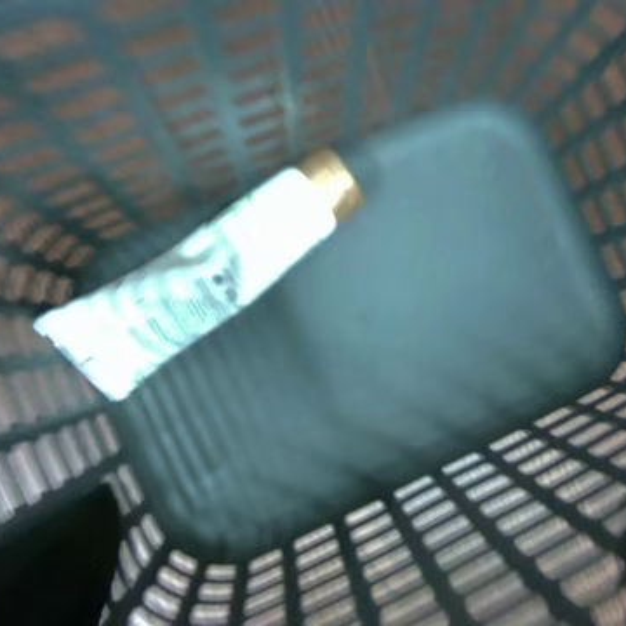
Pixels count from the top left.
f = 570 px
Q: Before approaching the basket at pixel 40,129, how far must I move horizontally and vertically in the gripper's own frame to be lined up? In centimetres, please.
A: left by 13.6 cm / up by 3.9 cm
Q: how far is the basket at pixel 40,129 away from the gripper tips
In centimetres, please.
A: ~22.2 cm
